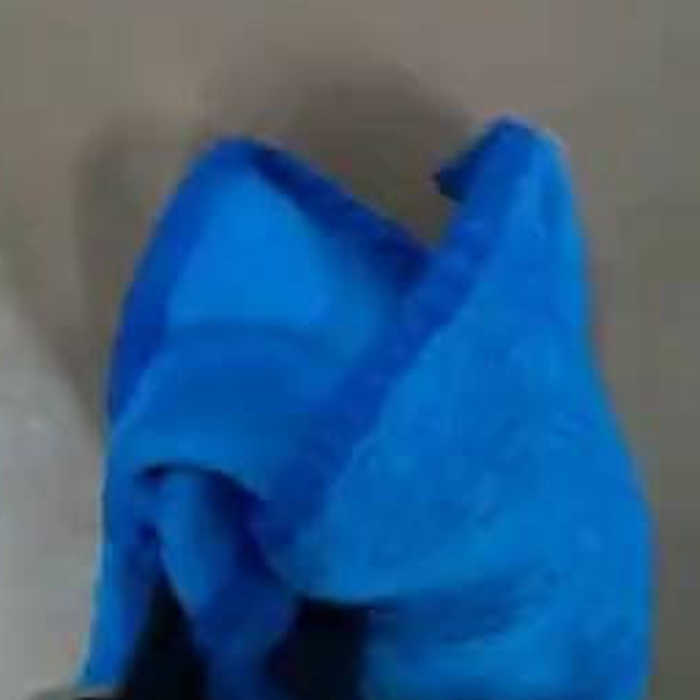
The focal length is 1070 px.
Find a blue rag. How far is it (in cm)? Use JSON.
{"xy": [359, 416], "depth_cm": 12.4}
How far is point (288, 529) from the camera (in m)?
0.122
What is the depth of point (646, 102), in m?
0.142
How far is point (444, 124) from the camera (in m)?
0.143
